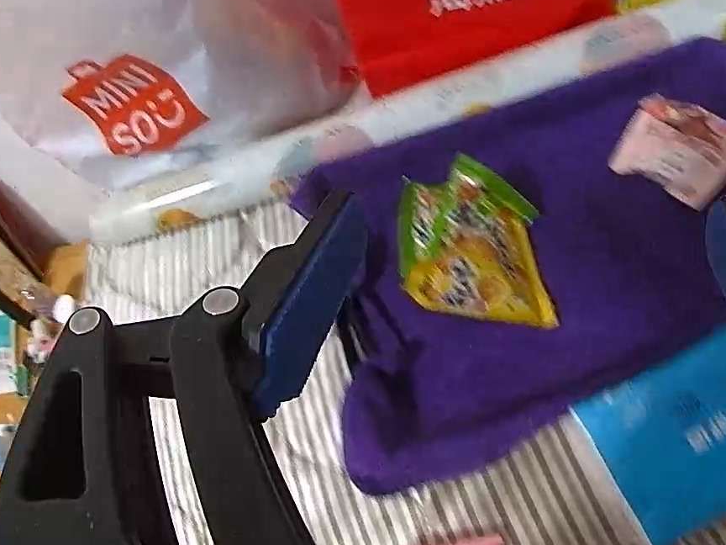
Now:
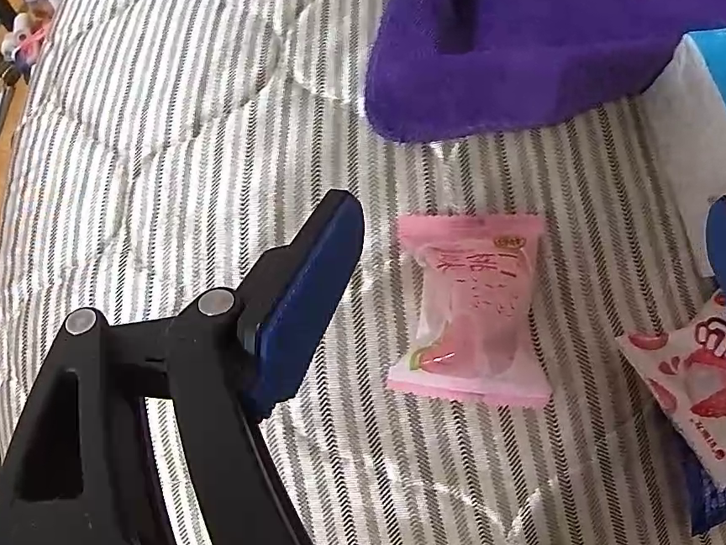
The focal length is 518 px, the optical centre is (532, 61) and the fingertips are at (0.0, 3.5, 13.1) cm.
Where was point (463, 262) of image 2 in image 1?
out of view
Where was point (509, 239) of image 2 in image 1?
out of view
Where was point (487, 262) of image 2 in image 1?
out of view
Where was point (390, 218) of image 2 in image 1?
out of view
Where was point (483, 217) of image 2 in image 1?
[457, 541]
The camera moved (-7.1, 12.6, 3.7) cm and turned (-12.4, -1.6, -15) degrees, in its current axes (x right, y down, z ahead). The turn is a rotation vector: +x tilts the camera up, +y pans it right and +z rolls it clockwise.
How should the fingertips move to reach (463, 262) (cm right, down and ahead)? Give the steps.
Same point in image 1: out of view, so can't triangulate
Estimated depth ≈ 16.5 cm
Right of the camera ≈ -2.4 cm
Down from the camera ≈ 6.8 cm
From the fingertips = (right, down, depth) - fingertips = (-2.4, 6.8, 16.5) - (0.0, 3.5, 13.1) = (-2.4, 3.3, 3.4) cm
Between the fingers? no
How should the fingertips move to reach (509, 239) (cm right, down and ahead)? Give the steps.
Same point in image 1: out of view, so can't triangulate
Estimated depth ≈ 17.7 cm
Right of the camera ≈ -0.8 cm
Down from the camera ≈ 6.3 cm
From the fingertips = (right, down, depth) - fingertips = (-0.8, 6.3, 17.7) - (0.0, 3.5, 13.1) = (-0.8, 2.8, 4.6) cm
Between the fingers? no
